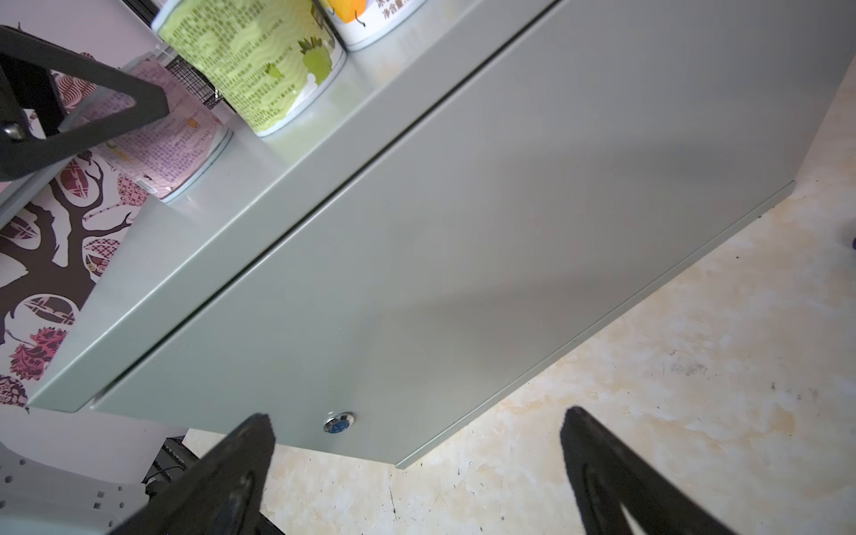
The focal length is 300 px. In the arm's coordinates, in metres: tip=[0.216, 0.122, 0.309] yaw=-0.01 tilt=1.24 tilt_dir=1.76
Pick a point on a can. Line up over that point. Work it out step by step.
Can: pixel (265, 49)
Spot straight below the gripper: (566, 496)
Error right in the image ≈ -0.033 m
Error up in the image ≈ 0.143 m
Image right, in the arm's axes = (cos(yaw), sin(yaw)) = (cos(-0.01), sin(-0.01)) = (1.000, -0.010)
Image up, in the arm's axes = (-sin(yaw), cos(yaw)) = (0.010, 1.000)
Move = error right × image right + error up × image up = -0.033 × (1.000, -0.010) + 0.143 × (0.010, 1.000) = (-0.032, 0.143) m
Goal = tip + move = (0.216, 0.122) + (-0.032, 0.143) = (0.184, 0.265) m
Length of the move = √((-0.032)² + 0.143²) = 0.147 m
Lined up before the move (within 0.02 m)? 0.147 ≥ 0.02, so no
